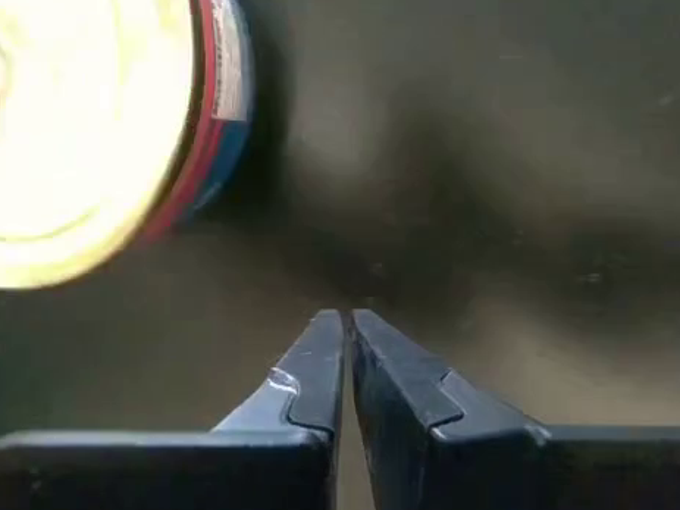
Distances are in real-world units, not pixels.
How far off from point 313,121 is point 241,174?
0.022m

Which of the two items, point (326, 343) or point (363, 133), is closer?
point (326, 343)

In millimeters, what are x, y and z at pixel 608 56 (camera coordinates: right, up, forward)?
(55, 40, 100)

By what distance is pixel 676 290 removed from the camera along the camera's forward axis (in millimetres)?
106

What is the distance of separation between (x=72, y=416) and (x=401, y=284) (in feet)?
0.352

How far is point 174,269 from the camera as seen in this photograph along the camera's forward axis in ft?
0.409

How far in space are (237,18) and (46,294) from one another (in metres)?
0.094

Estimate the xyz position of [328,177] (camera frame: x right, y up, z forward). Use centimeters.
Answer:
(-0.3, 1.8, 11.3)

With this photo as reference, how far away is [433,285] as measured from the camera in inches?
4.48

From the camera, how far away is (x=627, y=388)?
112 millimetres

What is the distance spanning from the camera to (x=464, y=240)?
0.111 meters

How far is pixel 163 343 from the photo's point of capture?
0.129 meters

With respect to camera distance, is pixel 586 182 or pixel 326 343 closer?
pixel 326 343

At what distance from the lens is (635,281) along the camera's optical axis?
107 millimetres

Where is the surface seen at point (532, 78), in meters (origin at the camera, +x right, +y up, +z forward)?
(0.040, 0.037, 0.103)

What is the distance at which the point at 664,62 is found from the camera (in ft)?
0.323

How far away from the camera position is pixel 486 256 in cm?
11.1

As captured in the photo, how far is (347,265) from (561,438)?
0.081m

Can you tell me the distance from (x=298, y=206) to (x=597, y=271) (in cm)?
6.8

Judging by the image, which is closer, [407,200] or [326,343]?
[326,343]

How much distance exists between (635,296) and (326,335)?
0.070 metres
